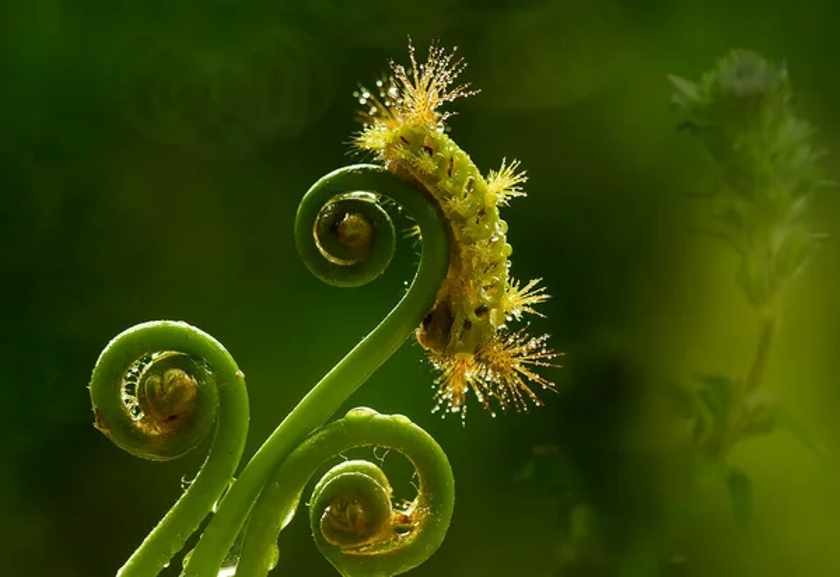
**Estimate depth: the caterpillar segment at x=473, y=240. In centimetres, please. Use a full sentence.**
From the viewpoint of this photo, the caterpillar segment at x=473, y=240 is 12.9cm away.

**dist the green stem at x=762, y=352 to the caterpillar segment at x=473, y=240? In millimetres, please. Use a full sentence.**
A string stretched from the green stem at x=762, y=352 to the caterpillar segment at x=473, y=240 would measure 41mm.

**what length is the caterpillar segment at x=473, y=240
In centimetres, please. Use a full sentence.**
Lengthwise, the caterpillar segment at x=473, y=240 comes in at around 2.7cm.

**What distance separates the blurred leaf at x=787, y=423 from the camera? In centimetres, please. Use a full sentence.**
In this image, the depth of the blurred leaf at x=787, y=423 is roughly 15.8cm.

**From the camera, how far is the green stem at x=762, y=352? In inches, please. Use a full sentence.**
The distance from the camera to the green stem at x=762, y=352 is 6.3in.

